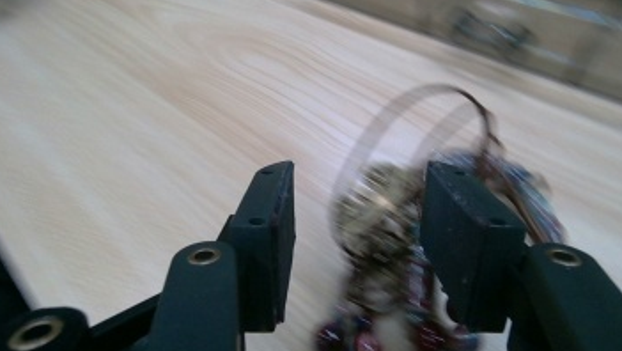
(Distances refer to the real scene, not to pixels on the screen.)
- Distance from the spot at (573,213) to the spot at (194,185)? A rough figure will do.
- around 137 mm
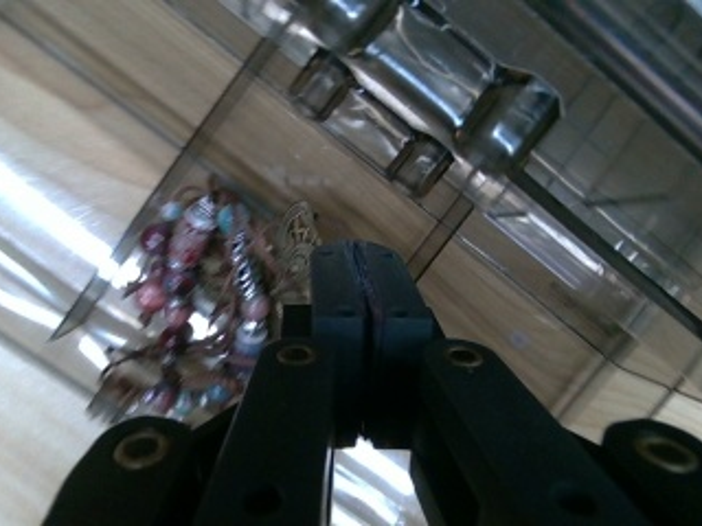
- Distance from the spot at (641,382) to the spot at (327,169)? A rough figure will do.
- around 129 mm
